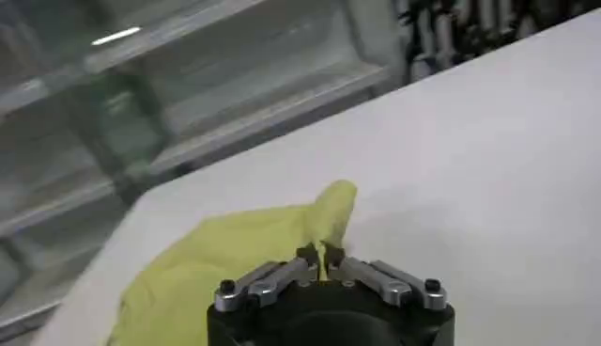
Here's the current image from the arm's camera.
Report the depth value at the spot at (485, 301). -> Its depth is about 19.6 centimeters.
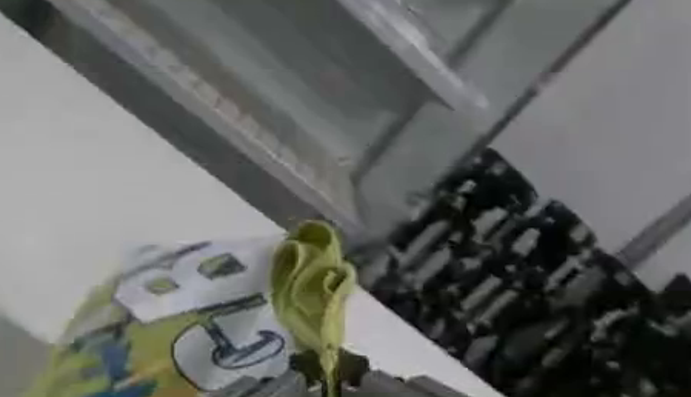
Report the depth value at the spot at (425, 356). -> Its depth is about 69.3 centimeters.
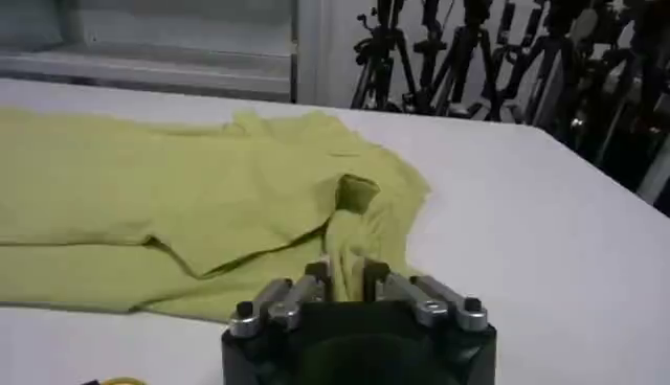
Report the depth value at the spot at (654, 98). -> Its depth is about 97.5 centimeters.
